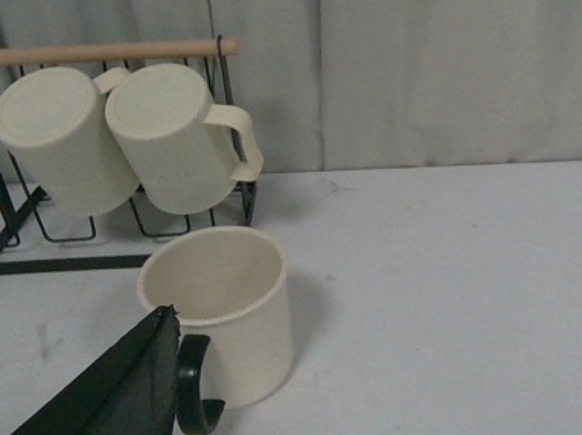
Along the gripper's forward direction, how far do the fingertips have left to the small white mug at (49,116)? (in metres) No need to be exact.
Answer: 0.31
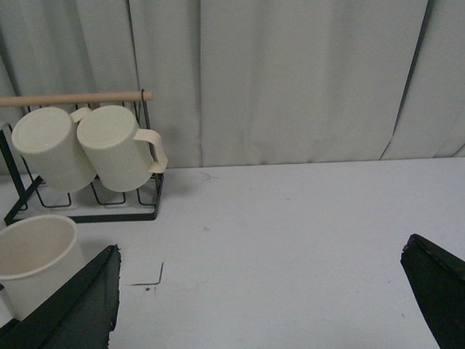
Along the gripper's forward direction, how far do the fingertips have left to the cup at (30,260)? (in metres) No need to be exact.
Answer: 0.22
